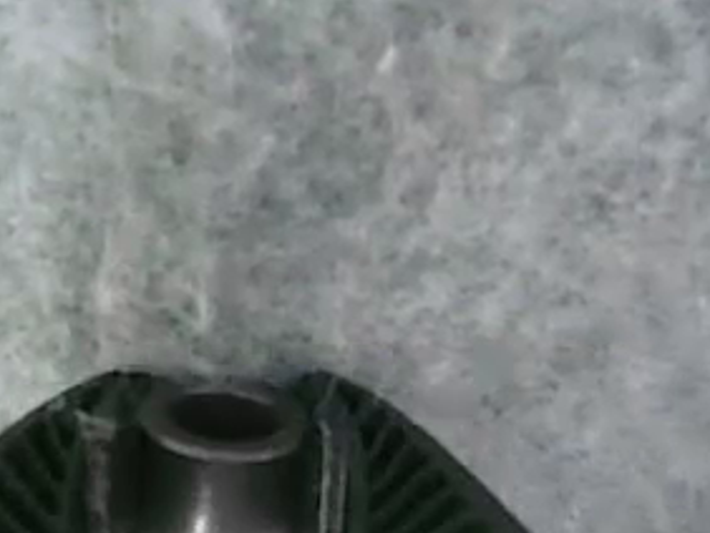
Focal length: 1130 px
- sensor-to-surface at <532, 340> distance: 12.1 centimeters
- the surface at <159, 129> z distance from camera: 11.2 centimeters
- 3D dist the surface at <532, 340> to the surface at <74, 214>: 5.0 centimeters
- distance camera to the surface at <74, 214>: 11.6 centimeters
- the surface at <404, 313> z distance from camera: 12.0 centimeters
- depth reading for the surface at <404, 46>: 11.0 centimeters
